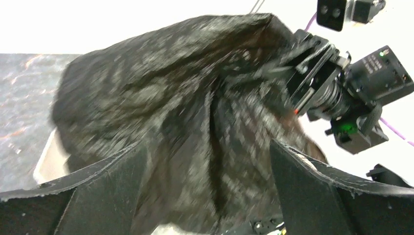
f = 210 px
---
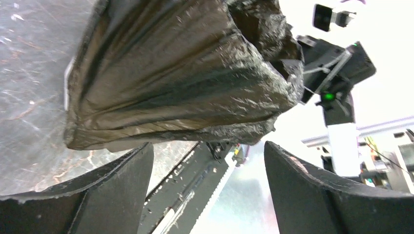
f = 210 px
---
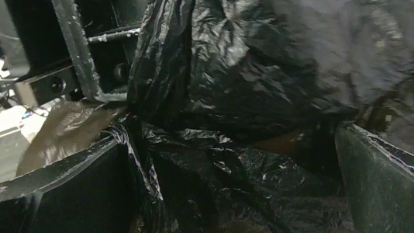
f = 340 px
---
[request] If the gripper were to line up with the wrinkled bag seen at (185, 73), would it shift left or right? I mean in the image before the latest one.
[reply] Left
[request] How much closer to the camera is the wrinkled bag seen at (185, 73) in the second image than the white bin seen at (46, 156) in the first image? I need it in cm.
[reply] 11.4 cm
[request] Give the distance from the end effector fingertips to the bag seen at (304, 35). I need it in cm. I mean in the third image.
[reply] 6.2 cm
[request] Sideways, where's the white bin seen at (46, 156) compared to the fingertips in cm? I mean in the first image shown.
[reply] Left: 20.4 cm
